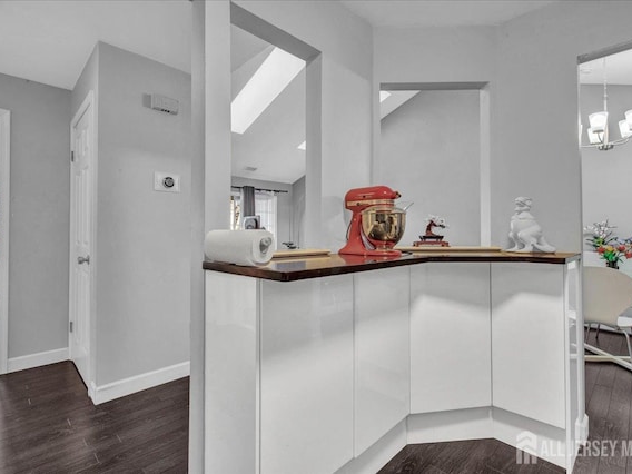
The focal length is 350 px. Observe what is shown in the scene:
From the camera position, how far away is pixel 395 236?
1.56m

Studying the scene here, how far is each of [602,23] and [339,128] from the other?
150cm

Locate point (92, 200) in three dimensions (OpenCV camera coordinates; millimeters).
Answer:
(-1494, -242, 2290)

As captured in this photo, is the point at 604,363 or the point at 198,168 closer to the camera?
the point at 198,168

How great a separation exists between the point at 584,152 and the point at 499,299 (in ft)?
11.9

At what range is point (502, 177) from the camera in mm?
2219

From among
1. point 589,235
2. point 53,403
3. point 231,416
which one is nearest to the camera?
point 231,416

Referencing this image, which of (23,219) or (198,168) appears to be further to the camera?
(23,219)

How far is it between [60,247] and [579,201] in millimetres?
3808

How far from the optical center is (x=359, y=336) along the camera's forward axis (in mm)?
1468

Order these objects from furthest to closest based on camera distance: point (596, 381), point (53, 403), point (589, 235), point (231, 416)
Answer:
1. point (589, 235)
2. point (596, 381)
3. point (53, 403)
4. point (231, 416)

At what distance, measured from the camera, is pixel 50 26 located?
2106mm

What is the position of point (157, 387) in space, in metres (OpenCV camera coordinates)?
(-1.15, 1.09, 2.49)

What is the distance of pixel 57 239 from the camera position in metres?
2.94

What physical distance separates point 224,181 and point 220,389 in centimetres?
80

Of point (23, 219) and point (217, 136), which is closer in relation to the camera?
point (217, 136)

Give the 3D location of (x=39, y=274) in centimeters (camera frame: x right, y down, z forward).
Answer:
(-231, 31, 284)

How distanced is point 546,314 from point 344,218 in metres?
1.10

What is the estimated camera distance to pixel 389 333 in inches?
64.6

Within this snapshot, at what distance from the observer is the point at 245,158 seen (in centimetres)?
504

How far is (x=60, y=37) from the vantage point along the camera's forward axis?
7.31 feet

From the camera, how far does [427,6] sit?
81.1 inches

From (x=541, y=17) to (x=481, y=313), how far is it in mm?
1780
